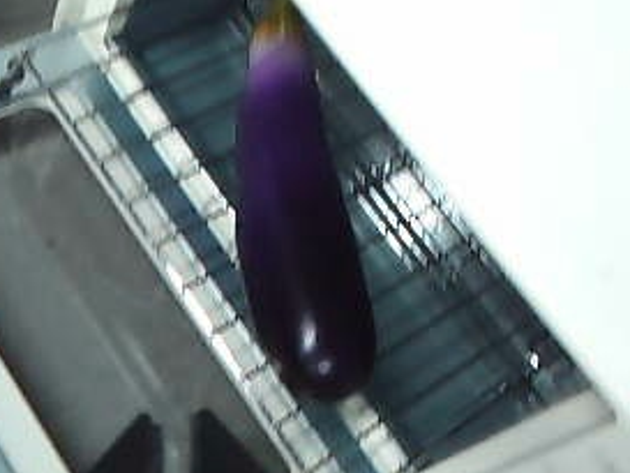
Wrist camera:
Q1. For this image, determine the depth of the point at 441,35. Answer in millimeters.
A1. The point at 441,35 sits about 388 millimeters away.

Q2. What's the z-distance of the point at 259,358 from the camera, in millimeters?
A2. The point at 259,358 sits about 509 millimeters away.

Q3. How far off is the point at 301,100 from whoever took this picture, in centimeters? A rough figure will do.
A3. The point at 301,100 sits about 46 centimeters away.

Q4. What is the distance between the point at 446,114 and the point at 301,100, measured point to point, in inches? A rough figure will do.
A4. About 4 inches apart.

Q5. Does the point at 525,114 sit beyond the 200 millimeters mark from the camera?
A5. yes

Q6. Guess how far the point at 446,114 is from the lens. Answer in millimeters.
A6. Approximately 372 millimeters.

